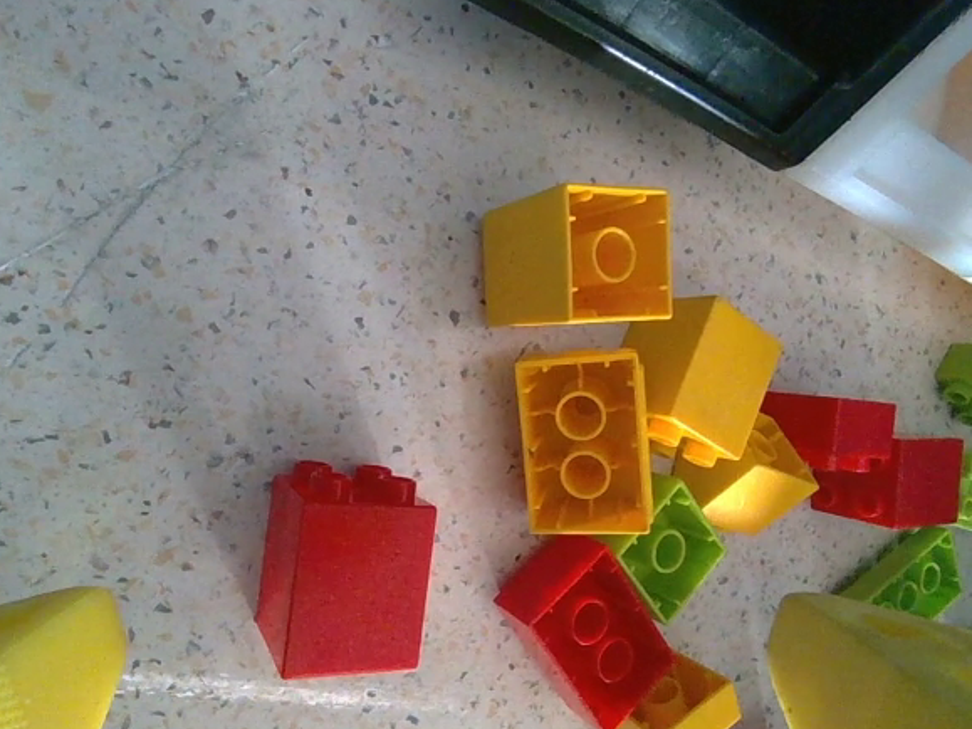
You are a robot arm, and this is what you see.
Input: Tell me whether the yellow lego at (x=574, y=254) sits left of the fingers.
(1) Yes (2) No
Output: 2
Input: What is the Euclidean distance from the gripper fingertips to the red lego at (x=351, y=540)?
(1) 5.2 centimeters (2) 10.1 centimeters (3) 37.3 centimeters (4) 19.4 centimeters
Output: 1
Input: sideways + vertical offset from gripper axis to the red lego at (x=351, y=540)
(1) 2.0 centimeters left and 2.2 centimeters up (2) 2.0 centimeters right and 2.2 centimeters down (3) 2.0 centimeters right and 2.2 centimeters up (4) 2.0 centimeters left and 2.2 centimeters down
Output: 4
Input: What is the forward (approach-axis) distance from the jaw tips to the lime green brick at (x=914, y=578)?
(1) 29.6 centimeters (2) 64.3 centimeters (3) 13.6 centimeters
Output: 3
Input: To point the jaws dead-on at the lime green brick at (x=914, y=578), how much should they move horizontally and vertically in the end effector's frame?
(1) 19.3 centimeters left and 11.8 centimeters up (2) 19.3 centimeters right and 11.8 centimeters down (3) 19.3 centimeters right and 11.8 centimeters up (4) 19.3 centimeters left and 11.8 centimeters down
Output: 2
